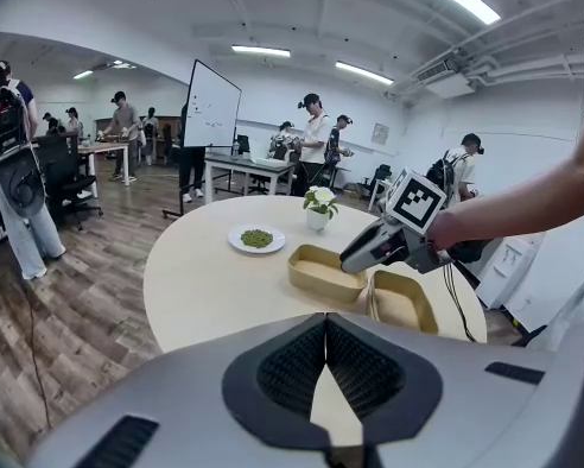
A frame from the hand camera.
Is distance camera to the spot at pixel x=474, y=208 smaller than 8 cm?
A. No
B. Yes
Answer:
A.
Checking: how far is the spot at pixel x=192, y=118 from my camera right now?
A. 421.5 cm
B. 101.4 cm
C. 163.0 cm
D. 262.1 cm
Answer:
C.
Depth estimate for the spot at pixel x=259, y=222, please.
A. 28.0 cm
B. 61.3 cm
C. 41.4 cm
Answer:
B.
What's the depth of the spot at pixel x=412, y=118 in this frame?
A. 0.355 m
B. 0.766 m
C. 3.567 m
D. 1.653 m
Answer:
C.
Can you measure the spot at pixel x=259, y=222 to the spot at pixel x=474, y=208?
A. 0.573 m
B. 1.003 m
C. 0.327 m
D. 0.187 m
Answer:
A.
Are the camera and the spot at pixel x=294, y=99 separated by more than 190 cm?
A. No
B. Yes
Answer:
B.
